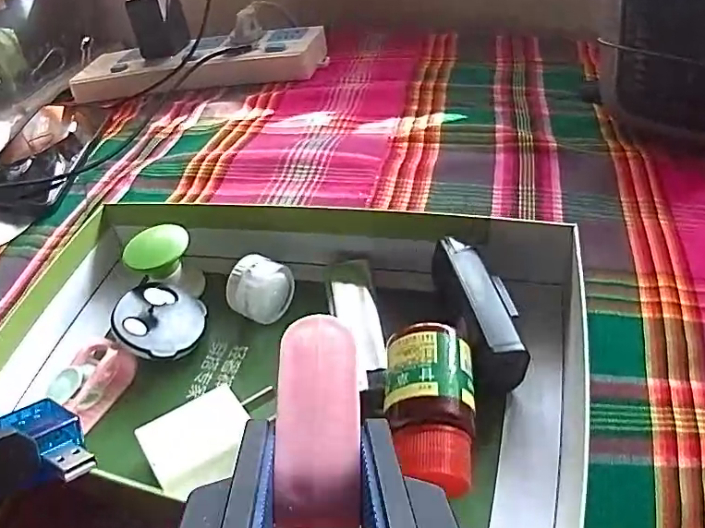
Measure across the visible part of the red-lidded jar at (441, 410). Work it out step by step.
Physical size: about 3.0 cm
Edge pixels: (384, 410), (474, 410)
Size in the image = 474 - 384 = 90 px
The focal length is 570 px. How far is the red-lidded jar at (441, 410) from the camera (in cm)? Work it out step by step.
Distance from the camera = focal length * physical size / size in the image = 570 * 3.0 / 90 = 19.0 cm
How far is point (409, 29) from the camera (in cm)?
52.4
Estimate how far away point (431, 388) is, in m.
0.180
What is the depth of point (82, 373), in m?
0.224
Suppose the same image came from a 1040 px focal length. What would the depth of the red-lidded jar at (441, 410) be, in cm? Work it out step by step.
Distance from the camera = focal length * physical size / size in the image = 1040 * 3.0 / 90 = 34.7 cm
